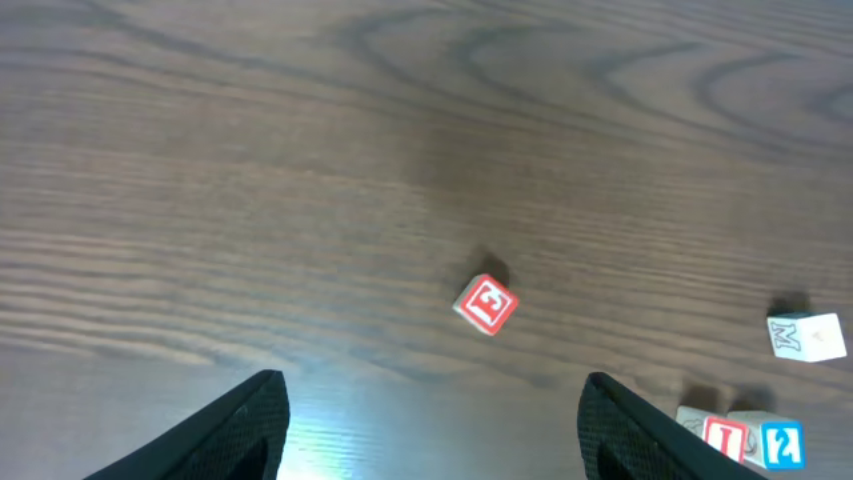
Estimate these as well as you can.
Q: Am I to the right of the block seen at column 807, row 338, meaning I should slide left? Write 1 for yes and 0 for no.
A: 0
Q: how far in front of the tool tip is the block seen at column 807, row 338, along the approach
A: 17.1 centimetres
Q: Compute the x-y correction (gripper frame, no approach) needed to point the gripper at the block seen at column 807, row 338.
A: 26.6 centimetres to the right, 12.3 centimetres down
